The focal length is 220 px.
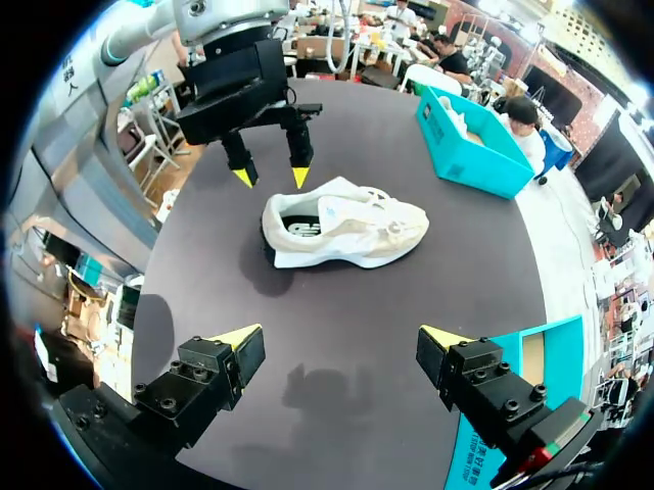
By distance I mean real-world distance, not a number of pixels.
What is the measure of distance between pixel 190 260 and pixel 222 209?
4.91 inches

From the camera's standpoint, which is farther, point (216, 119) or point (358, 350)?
point (358, 350)

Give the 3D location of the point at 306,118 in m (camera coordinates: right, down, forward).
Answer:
(-0.033, -0.124, 0.173)

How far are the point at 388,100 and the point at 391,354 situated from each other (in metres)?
0.862

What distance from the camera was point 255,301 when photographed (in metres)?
0.326

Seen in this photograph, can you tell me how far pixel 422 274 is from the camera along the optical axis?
1.246 feet

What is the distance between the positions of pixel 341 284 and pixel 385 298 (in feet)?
0.257

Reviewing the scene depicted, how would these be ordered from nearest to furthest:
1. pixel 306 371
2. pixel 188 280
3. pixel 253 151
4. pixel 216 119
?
1. pixel 216 119
2. pixel 306 371
3. pixel 188 280
4. pixel 253 151

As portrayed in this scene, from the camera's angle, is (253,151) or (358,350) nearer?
(358,350)

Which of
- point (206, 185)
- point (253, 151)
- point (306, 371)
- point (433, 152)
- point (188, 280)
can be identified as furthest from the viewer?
point (433, 152)

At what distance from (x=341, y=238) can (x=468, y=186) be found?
17.61 inches

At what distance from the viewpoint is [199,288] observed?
31.9cm

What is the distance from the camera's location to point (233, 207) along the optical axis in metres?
0.397

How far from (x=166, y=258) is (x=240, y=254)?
178 mm

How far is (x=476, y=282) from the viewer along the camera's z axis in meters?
0.385

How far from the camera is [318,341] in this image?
311 mm

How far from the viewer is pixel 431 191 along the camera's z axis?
0.478 m

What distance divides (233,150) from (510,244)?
63.1 centimetres

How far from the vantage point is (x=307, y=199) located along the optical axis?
32.5 cm

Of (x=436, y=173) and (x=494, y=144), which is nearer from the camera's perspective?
(x=436, y=173)

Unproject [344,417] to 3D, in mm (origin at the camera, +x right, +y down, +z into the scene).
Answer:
(5, 257, 261)

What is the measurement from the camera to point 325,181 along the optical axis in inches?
17.71

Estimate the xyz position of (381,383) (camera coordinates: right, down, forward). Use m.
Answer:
(0.063, 0.209, 0.290)
